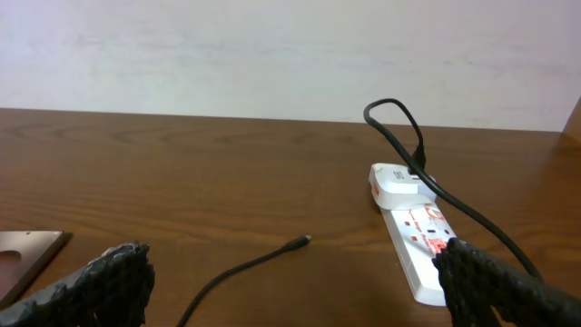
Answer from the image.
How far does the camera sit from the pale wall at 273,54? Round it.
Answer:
55 centimeters
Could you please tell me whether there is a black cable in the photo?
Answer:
Yes, there is.
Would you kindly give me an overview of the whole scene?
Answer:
The view looks across a brown wood-grain surface towards a pale wall, with dark gripper fingers in the lower left and lower right corners. On the right is a long white device with red markings, and a black cable arches over to its top end. Another black cable end lies near the middle, and part of a flat metallic-looking object shows at the left edge.
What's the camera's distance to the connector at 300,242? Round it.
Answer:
31 centimeters
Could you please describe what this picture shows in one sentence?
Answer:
A brown wooden surface holds a white device with red markings and black cables, with dark gripper fingers at the lower corners and a pale wall behind.
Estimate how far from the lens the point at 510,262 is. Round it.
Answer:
30 centimeters
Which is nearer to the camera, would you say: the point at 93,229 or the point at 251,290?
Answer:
the point at 251,290
